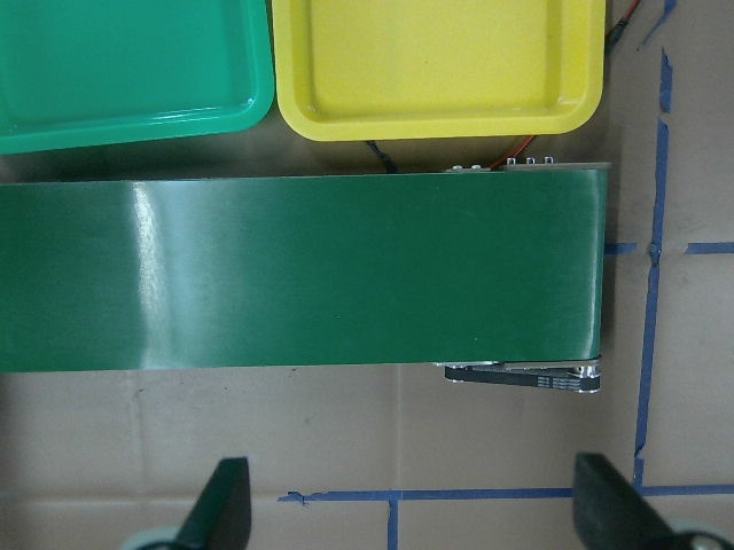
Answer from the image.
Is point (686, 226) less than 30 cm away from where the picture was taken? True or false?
False
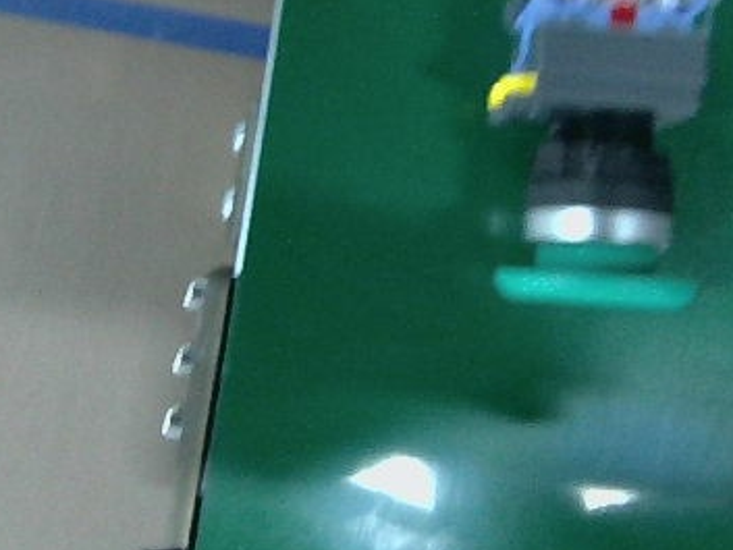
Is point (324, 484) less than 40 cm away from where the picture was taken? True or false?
True
